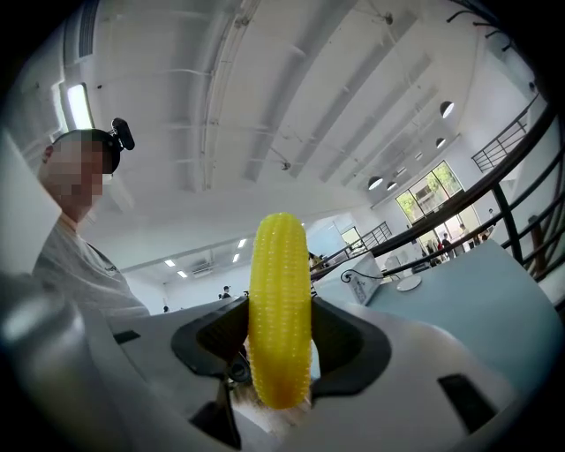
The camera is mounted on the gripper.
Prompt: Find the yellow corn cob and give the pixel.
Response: x=280, y=309

